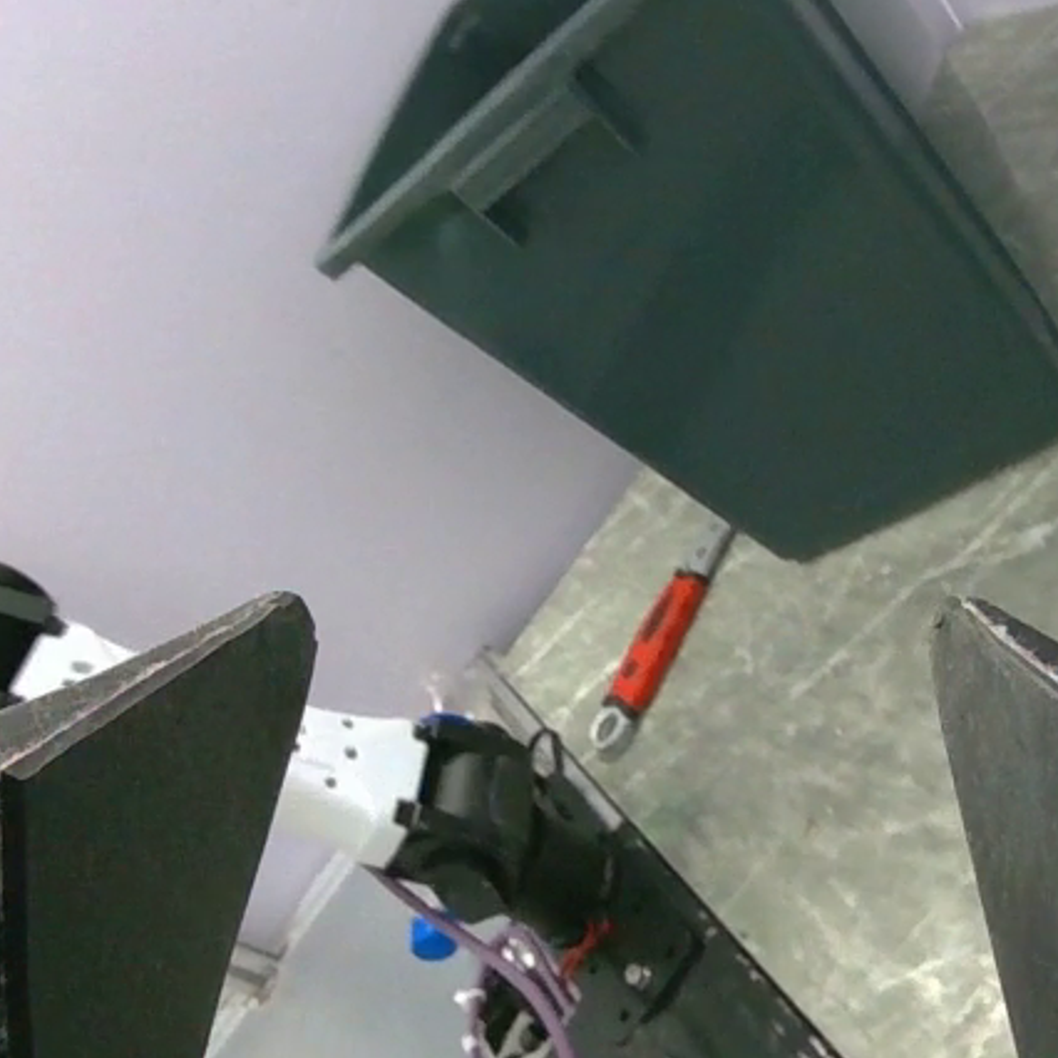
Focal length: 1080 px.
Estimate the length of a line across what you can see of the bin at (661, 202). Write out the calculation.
Actual size ≈ 23.7 cm
Edges: (618, 443), (862, 53)
Apparent size = √((862 − 618)² + (443 − 53)²) = 460 px
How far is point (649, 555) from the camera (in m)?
0.819
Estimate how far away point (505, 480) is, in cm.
87.4
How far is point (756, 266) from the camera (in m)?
0.510
